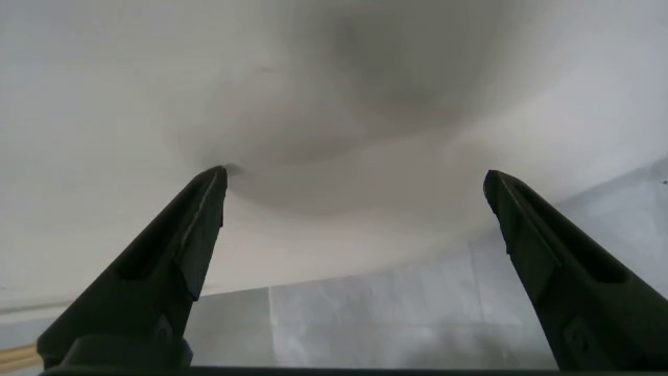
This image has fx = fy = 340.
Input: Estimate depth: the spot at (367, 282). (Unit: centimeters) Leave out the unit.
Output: 76.9
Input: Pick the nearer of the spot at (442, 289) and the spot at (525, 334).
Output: spot at (525, 334)
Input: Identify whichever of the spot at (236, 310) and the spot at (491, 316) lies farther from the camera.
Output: spot at (236, 310)
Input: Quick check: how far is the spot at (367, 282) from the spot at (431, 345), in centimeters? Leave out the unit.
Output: 18.2
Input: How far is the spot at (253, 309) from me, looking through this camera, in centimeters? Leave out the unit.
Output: 86.1
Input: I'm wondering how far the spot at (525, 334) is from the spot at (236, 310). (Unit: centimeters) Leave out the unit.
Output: 61.6
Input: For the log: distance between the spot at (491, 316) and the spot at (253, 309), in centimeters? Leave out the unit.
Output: 55.2
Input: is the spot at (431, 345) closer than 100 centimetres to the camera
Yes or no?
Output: yes
